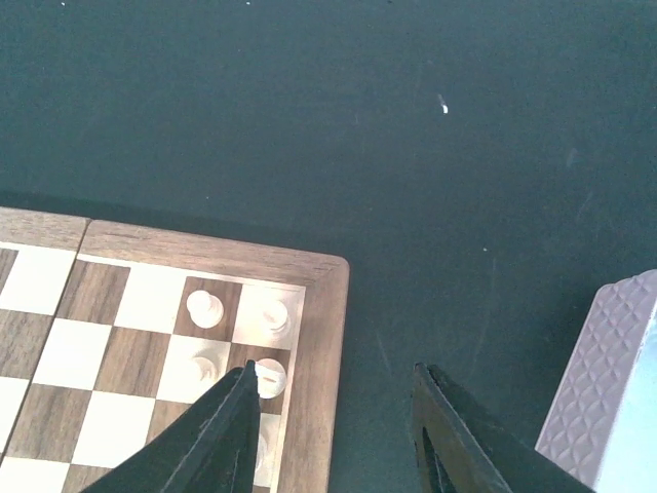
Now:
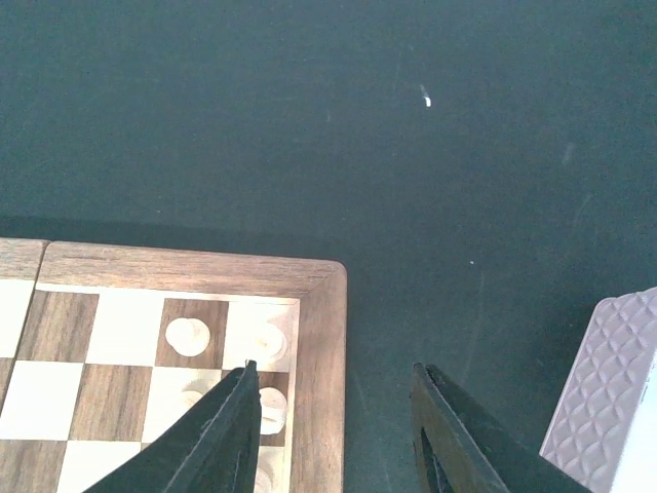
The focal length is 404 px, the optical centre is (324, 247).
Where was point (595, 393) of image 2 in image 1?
[596, 362]
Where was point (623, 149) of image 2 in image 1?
[623, 154]
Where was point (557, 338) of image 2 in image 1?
[563, 318]
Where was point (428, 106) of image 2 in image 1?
[445, 113]
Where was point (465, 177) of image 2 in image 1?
[478, 175]
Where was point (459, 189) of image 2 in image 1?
[473, 185]
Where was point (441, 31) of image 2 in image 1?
[457, 48]
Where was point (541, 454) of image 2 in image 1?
[547, 421]
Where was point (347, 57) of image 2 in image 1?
[373, 69]
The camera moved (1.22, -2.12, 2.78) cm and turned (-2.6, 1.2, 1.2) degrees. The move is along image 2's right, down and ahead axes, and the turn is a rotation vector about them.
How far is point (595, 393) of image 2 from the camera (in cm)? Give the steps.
In image 1: (596, 362)
Lens distortion: small
Without the rotation = (596, 362) rotated by (2.6, -1.2, -1.2) degrees = (583, 336)
Disparity in y = 336 − 393 = -57 px
Pixels from centre = 336 − 247 = 89 px
Depth = (focal length × move down − pixels from centre × move ahead) / disparity = (404 × (-2.12) − 89 × 2.78) / (-57) = (-856.48 − 247.42) / (-57) = -1103.9 / (-57) = 19.4 cm
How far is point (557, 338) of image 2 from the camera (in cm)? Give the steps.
In image 1: (563, 318)
Lens distortion: small
Without the rotation = (563, 318) rotated by (2.6, -1.2, -1.2) degrees = (551, 294)
Disparity in y = 294 − 338 = -44 px
Pixels from centre = 294 − 247 = 47 px
Depth = (focal length × move down − pixels from centre × move ahead) / disparity = (404 × (-2.12) − 47 × 2.78) / (-44) = (-856.48 − 130.66) / (-44) = -987.14 / (-44) = 22.4 cm
